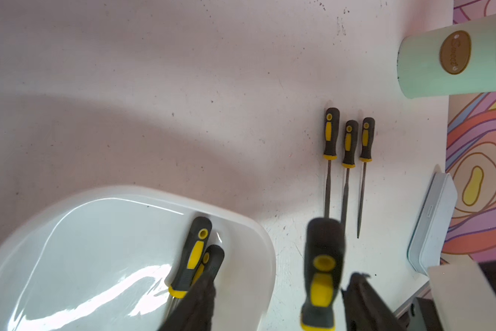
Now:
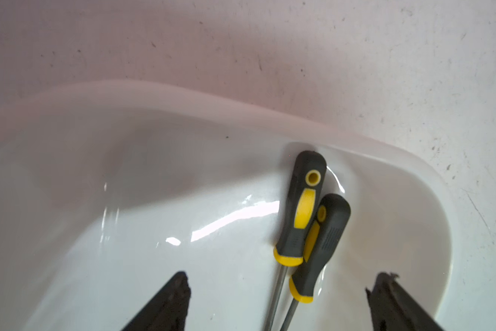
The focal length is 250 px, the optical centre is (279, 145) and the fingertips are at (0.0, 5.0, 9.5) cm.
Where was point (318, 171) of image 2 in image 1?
[206, 229]
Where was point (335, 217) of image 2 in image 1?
[215, 259]
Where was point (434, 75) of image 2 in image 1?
[276, 174]
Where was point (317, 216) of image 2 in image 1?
[203, 259]
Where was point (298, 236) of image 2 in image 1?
[188, 274]
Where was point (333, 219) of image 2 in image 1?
[213, 260]
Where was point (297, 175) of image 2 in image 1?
[192, 232]
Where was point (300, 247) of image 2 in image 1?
[189, 283]
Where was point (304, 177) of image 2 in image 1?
[197, 233]
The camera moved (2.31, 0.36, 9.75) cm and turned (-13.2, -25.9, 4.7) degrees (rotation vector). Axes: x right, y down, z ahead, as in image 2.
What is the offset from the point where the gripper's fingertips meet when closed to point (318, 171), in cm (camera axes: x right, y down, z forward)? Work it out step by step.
In image 1: (206, 229)
Lens distortion: small, but non-square pixels can throw off triangulation
Depth by eye ≈ 12.9 cm
Right of the camera = (x - centre x) × depth / focal length = (318 - 279) × 12.9 / 250 = 2.0 cm
Down from the camera = (y - centre y) × depth / focal length = (171 - 145) × 12.9 / 250 = 1.3 cm
From the fingertips = (right, down, depth) - fingertips = (2.0, 1.3, 12.9) - (0.0, 5.0, 9.5) = (2.0, -3.7, 3.4) cm
If I closed now, would that point be between the fingertips? no
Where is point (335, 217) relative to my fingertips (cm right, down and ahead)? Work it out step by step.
In image 1: (215, 259)
Lens distortion: small, but non-square pixels can throw off triangulation
Depth by eye ≈ 13.3 cm
Right of the camera ≈ 3.0 cm
Down from the camera ≈ 3.6 cm
From the fingertips = (right, down, depth) - fingertips = (3.0, 3.6, 13.3) - (0.0, 5.0, 9.5) = (3.0, -1.4, 3.8) cm
If I closed now, would that point be between the fingertips? no
